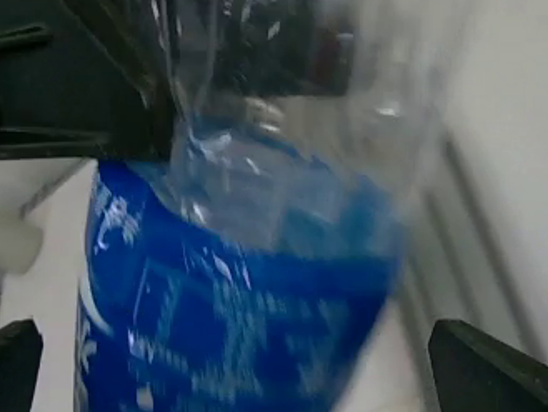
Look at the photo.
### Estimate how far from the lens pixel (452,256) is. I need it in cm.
46.7 cm.

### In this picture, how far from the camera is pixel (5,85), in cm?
14.5 cm.

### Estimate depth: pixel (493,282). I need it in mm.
436 mm.

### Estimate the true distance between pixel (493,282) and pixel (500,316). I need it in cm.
2.4 cm.

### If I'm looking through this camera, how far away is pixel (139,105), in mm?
115 mm.

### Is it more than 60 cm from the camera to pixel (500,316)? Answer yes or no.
No.

